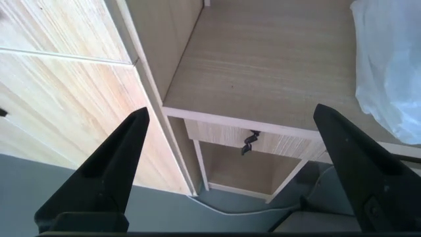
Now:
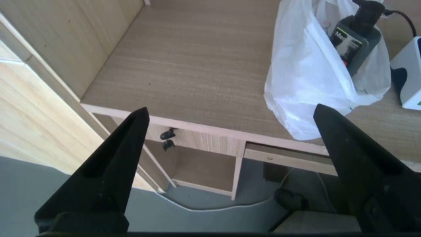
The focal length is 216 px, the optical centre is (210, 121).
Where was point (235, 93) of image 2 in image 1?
[323, 97]
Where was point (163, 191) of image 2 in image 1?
[196, 195]
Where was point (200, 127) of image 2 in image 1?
[293, 131]
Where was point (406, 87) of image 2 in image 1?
out of view
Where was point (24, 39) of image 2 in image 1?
[138, 40]
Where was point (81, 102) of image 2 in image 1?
[163, 105]
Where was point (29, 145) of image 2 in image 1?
[75, 149]
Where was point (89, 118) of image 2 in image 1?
[163, 121]
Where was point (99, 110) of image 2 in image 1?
[180, 113]
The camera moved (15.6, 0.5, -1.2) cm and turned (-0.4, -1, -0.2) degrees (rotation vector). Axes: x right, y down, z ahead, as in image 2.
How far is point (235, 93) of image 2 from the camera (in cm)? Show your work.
Match in image 1: (323, 97)
Lens distortion: small
Corrected for the turn = (323, 97) rotated by (0.4, 1, 0.2) degrees = (328, 96)
Disparity in x = 328 - 235 = 93 px
Pixels from centre = 328 - 210 = 118 px
Depth = (focal length × move right - pixels from centre × move ahead) / disparity = (216 × 15.6 - 118 × (-1.2)) / 93 = (3369.6 - (-141.6)) / 93 = 3511.2 / 93 = 37.8 cm
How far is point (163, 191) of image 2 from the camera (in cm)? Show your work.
Match in image 1: (196, 195)
Lens distortion: small
Corrected for the turn = (196, 195) rotated by (0.4, 1, 0.2) degrees = (200, 193)
Disparity in x = 200 - 163 = 37 px
Pixels from centre = 200 - 210 = -10 px
Depth = (focal length × move right - pixels from centre × move ahead) / disparity = (216 × 15.6 - (-10) × (-1.2)) / 37 = (3369.6 - 12) / 37 = 3357.6 / 37 = 90.7 cm
